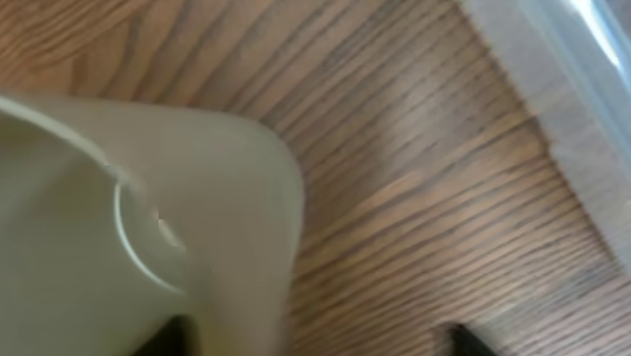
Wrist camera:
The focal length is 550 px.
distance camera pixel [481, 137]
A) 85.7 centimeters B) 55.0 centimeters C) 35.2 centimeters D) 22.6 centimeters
D) 22.6 centimeters
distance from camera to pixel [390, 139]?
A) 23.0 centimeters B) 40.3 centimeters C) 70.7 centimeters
A) 23.0 centimeters
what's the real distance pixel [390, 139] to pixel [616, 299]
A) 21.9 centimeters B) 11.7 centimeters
B) 11.7 centimeters
